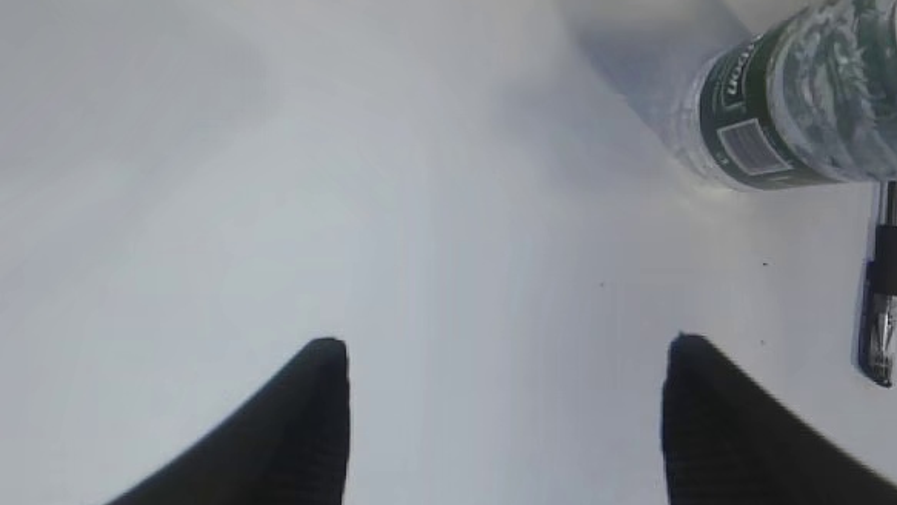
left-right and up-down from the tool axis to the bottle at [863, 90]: Right: 98 mm and up: 25 mm
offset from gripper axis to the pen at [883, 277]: Right: 165 mm and down: 78 mm
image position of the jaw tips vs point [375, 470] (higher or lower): Higher
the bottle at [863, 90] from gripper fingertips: 143 mm
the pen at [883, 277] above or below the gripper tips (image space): Above
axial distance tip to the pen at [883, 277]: 192 mm
